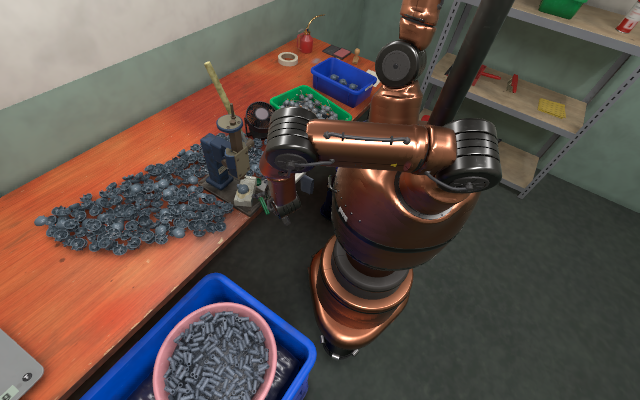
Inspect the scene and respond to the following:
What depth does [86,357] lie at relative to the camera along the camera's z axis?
77.2cm

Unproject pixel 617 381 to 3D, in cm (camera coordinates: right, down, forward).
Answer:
(149.9, 91.5, 156.6)

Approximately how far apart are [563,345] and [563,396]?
0.860ft

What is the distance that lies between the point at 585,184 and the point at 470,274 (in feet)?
4.59

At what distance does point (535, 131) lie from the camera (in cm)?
237.9

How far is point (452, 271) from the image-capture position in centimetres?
187.1

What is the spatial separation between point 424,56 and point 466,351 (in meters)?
1.48

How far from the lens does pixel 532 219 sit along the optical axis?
86.23 inches

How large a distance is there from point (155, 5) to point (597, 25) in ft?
6.88

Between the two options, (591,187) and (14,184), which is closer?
(14,184)

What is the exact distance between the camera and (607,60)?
1.91 meters

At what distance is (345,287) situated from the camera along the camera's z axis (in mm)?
1207

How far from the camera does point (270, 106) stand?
1308 millimetres

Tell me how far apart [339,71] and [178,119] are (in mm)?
849

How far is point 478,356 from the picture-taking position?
1.58 meters

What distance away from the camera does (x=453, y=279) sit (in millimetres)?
1838

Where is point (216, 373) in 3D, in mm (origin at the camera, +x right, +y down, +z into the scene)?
(-295, 495, 887)

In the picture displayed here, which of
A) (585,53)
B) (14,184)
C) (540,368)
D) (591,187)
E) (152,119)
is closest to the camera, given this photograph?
(14,184)

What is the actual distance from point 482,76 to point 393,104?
180.6cm

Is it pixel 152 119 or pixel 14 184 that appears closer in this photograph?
pixel 14 184

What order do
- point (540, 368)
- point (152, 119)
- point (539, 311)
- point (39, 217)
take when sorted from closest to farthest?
1. point (39, 217)
2. point (152, 119)
3. point (540, 368)
4. point (539, 311)

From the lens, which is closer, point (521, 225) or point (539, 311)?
point (539, 311)

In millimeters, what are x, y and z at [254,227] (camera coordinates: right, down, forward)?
(-408, 171, 1935)
